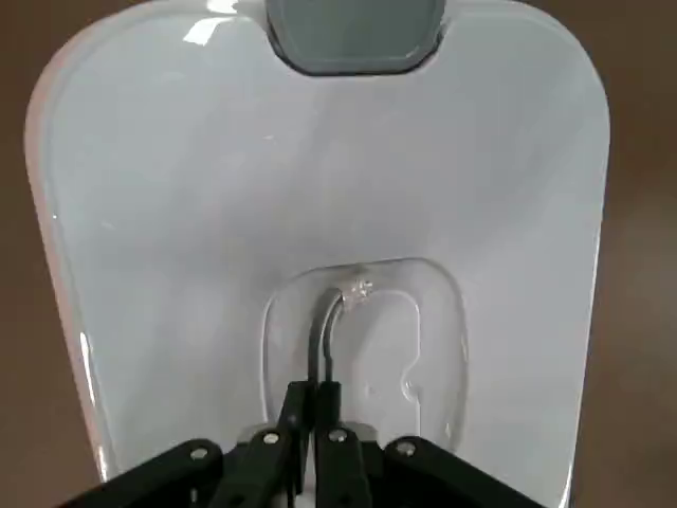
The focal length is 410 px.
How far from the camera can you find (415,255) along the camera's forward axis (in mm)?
178

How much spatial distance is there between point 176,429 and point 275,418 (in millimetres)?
42

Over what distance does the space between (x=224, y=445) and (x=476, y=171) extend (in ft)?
0.525

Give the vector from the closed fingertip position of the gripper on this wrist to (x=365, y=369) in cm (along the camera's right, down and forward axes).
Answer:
(2.0, -0.3, 2.9)

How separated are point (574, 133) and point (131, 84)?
17.8 cm

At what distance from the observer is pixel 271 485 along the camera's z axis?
0.093 metres

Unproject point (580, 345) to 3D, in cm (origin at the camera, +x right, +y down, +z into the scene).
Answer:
(12.1, 4.5, 20.5)

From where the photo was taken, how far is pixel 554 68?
6.59 inches

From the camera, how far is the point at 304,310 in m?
0.174

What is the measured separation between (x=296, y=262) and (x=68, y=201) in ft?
0.283

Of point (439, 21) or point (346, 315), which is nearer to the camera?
point (439, 21)

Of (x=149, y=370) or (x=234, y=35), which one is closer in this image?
(x=234, y=35)

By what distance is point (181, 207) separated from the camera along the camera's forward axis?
6.11 inches

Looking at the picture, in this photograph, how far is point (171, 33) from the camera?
13.8 centimetres

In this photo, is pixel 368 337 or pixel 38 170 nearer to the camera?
pixel 38 170

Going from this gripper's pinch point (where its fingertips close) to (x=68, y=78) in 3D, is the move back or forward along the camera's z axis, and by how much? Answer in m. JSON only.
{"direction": "back", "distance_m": 0.018}

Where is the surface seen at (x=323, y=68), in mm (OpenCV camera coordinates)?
(-6, -68, 148)

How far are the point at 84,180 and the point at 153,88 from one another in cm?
4.1

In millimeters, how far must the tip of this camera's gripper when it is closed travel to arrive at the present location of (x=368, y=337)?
39

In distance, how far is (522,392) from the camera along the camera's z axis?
20.6cm

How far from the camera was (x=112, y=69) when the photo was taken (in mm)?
138

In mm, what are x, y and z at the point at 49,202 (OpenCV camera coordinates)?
(-105, -19, 147)

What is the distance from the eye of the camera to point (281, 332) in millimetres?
175

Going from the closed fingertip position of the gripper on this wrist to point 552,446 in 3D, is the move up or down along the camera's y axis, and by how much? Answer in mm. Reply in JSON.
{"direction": "down", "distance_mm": 47}

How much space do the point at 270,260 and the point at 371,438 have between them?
0.078 meters
